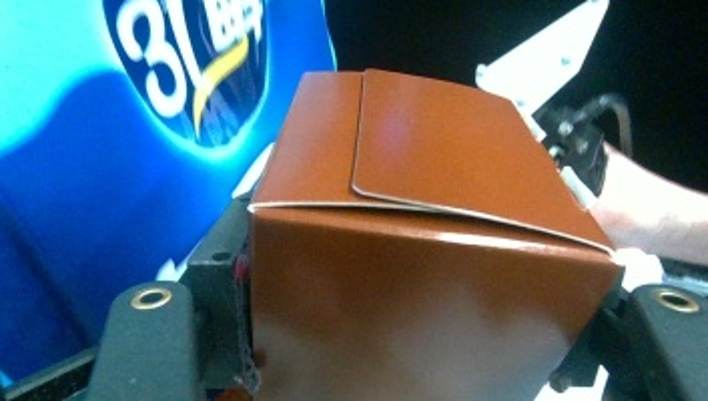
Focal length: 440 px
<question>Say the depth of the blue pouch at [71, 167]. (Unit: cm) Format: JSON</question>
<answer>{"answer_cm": 8.0}</answer>
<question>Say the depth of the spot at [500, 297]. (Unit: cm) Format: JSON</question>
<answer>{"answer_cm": 7.1}</answer>
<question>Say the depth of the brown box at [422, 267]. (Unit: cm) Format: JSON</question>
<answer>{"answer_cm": 6.8}</answer>
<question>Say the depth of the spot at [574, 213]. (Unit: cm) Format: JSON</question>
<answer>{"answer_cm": 7.5}</answer>
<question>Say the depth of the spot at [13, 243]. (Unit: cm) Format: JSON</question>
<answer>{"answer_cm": 7.1}</answer>
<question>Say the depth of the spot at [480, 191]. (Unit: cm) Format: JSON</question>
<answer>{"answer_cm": 7.6}</answer>
